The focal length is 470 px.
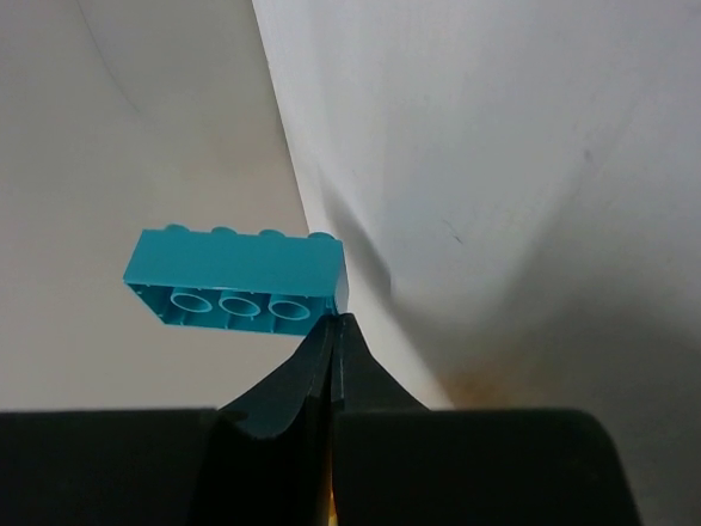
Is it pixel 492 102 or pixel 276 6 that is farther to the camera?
pixel 276 6

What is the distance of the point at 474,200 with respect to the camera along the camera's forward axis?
0.066m

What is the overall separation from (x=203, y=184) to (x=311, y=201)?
4.8cm

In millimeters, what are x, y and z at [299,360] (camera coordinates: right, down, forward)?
(-11, 21, 102)

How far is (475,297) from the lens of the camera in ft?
0.266

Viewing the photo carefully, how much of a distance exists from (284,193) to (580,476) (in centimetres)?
21.6

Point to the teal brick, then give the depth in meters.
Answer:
[234,285], 0.130 meters

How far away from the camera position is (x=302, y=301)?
0.137m

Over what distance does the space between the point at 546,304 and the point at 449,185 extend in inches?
0.89

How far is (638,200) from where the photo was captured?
1.53 inches

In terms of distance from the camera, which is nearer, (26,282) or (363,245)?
(363,245)

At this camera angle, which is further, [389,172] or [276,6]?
[276,6]

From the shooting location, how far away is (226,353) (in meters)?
0.341

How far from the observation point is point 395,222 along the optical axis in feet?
0.346

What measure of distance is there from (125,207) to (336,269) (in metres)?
0.115

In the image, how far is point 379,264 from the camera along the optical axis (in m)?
0.139

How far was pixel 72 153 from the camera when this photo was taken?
0.555 feet

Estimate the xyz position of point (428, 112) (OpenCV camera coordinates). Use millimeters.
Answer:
(11, -21, 67)
